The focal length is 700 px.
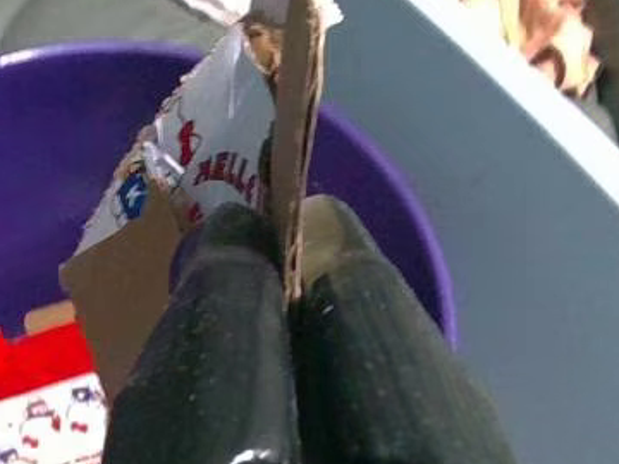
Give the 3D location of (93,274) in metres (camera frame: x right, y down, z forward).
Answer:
(-0.058, 0.011, 0.184)

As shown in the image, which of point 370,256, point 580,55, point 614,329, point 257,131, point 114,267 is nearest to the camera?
point 370,256

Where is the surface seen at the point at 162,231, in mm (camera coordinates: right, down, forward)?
(-34, 0, 161)

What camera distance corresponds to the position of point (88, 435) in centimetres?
46.9

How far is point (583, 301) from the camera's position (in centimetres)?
33.2

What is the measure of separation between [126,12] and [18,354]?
34.1 cm

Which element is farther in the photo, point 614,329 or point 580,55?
point 580,55

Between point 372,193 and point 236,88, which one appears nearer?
point 236,88

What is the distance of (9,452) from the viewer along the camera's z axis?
45.0 centimetres

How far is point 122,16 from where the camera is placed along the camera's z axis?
627mm

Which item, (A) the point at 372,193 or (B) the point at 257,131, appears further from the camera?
(A) the point at 372,193

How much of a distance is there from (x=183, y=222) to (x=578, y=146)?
9.09 inches

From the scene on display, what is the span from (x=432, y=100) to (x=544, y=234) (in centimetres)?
9.0

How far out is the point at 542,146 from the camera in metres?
0.334

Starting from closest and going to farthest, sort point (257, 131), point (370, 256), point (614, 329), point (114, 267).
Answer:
point (370, 256)
point (257, 131)
point (114, 267)
point (614, 329)

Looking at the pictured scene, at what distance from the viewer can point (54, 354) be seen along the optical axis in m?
0.462

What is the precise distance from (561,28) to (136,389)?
0.749 metres

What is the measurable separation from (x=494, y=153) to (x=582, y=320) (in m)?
0.086

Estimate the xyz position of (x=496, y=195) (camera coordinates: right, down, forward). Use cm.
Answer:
(9.0, -1.9, 35.6)

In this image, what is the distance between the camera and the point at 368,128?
0.412 meters

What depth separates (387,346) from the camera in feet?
0.212

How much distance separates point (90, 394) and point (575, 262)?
31.9 centimetres

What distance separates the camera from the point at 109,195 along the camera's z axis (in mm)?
185
